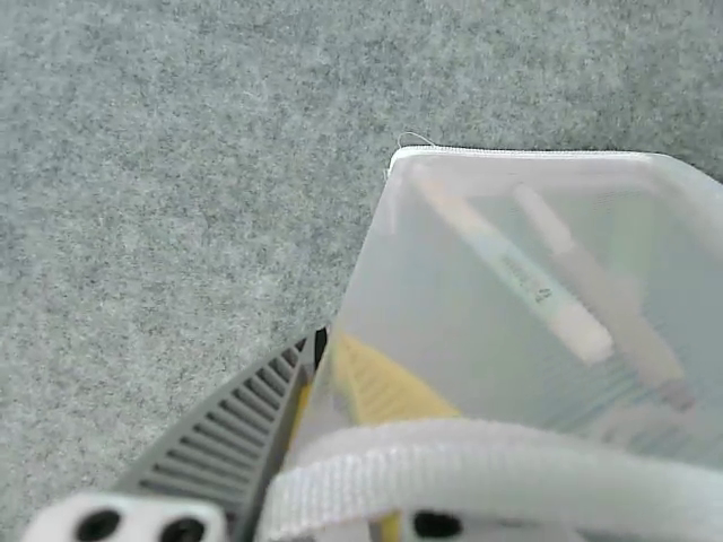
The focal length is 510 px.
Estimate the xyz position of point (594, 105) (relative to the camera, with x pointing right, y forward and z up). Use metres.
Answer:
(0.118, 0.248, 0.076)

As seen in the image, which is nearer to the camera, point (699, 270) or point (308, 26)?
point (699, 270)

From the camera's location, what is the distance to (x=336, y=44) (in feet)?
0.791

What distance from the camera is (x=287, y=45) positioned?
0.241 m

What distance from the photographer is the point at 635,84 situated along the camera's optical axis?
24.7 cm

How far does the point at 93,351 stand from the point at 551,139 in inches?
9.80

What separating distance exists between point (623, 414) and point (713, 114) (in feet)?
0.536

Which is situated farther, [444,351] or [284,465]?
[444,351]

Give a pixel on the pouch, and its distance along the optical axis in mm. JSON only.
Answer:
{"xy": [475, 351], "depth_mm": 192}

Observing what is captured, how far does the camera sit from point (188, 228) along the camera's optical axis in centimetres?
25.3

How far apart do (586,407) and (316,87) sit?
0.179 m

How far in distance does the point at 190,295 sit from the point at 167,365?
3.9cm

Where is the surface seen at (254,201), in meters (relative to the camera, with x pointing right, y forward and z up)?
(-0.046, 0.252, 0.031)

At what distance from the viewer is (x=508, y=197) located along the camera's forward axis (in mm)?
192

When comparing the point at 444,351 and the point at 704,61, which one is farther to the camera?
the point at 704,61

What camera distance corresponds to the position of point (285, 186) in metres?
0.251

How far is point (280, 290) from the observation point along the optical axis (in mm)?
259

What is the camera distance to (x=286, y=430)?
0.269 feet
